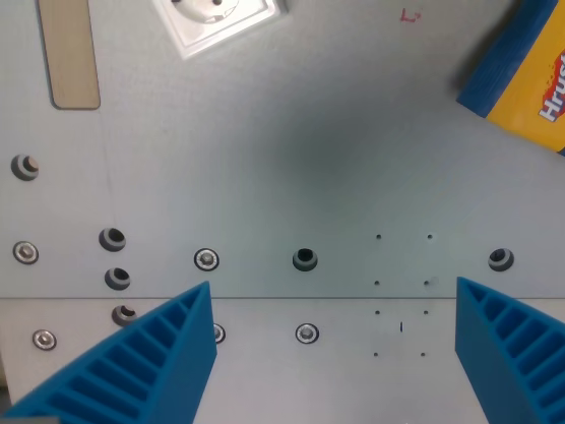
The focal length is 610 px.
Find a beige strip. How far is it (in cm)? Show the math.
Pixel: (64, 17)
Edge pixels: (47, 57), (92, 51)
Size in pixels = √((92 - 47)² + (57 - 51)²) = 45 px
Real size ≈ 3.1 cm
Distance = focal length · real size / size in pixels = 610 · 3.1 / 45 = 42.0 cm
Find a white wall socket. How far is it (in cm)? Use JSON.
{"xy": [197, 24], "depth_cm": 38.2}
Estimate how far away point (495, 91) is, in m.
0.377
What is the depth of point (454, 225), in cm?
46.4
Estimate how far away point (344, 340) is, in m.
0.506
